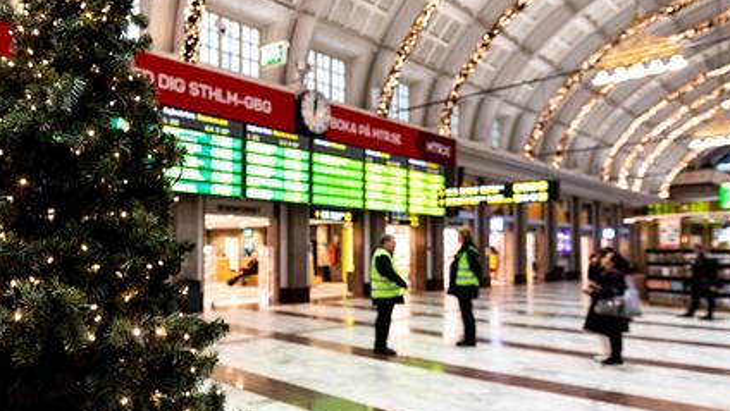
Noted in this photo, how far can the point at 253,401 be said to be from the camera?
530 cm

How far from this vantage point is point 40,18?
2.58 metres

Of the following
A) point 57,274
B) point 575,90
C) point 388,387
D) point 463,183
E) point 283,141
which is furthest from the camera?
point 575,90

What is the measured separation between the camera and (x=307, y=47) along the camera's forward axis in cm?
1370

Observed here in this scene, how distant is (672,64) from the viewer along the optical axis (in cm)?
1085

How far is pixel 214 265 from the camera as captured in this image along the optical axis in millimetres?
19597

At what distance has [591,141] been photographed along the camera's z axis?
99.4ft

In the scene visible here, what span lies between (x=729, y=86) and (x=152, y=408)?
33.1 meters

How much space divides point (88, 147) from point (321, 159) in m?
10.5

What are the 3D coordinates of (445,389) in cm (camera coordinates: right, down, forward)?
(76, 179, 603)

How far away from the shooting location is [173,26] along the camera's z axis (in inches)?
445

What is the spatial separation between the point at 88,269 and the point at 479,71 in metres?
19.1

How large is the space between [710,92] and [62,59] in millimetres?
34303

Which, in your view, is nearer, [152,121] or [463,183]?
[152,121]

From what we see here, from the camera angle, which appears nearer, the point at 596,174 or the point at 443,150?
the point at 443,150

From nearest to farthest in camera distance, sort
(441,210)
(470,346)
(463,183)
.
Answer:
(470,346), (441,210), (463,183)

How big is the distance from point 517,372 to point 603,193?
25.5 m

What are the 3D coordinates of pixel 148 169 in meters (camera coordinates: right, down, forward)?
(-0.98, -0.16, 2.60)

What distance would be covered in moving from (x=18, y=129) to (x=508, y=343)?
7.90 meters

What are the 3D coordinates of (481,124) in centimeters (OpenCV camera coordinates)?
(391, -280, 2104)

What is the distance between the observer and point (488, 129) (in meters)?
21.3

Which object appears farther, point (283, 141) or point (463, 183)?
point (463, 183)

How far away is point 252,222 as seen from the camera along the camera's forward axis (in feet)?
50.5
